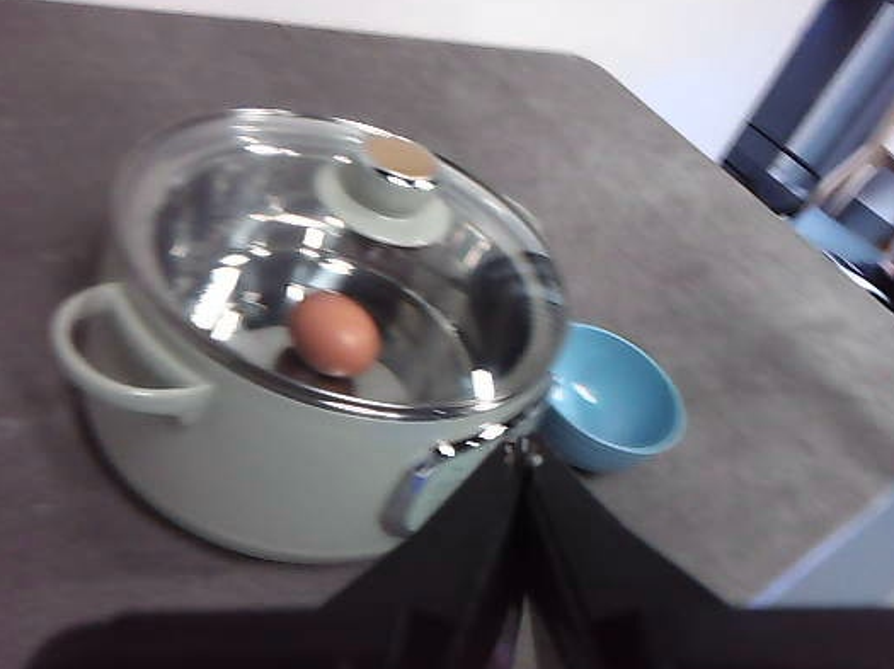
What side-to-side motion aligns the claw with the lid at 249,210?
left: 0.157 m
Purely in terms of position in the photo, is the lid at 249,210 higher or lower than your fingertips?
higher
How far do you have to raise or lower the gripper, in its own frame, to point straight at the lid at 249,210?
down: 0.034 m
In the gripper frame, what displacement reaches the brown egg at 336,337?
left: 0.102 m, down: 0.095 m, forward: 0.278 m
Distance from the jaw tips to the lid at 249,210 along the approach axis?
about 0.322 m
